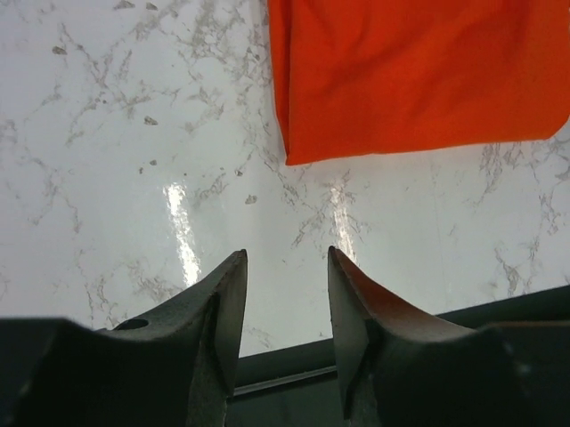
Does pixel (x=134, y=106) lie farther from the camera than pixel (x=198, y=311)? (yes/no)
yes
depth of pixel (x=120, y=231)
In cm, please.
29.0 centimetres
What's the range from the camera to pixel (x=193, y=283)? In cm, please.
30.2 centimetres
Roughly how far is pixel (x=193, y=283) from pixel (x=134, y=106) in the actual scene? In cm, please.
15.5 centimetres
